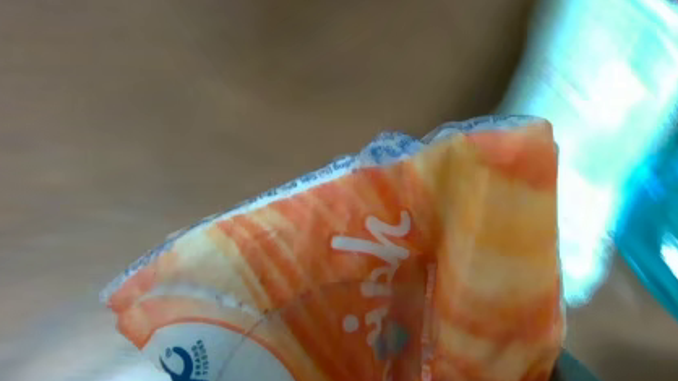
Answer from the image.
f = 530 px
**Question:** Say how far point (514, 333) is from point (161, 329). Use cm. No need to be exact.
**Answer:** 4 cm

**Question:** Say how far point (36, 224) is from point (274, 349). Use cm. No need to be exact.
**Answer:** 17 cm

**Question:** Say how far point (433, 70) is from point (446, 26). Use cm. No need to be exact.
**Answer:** 2 cm

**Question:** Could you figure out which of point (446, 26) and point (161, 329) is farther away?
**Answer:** Point (446, 26)

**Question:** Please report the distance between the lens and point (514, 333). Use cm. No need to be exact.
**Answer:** 6 cm

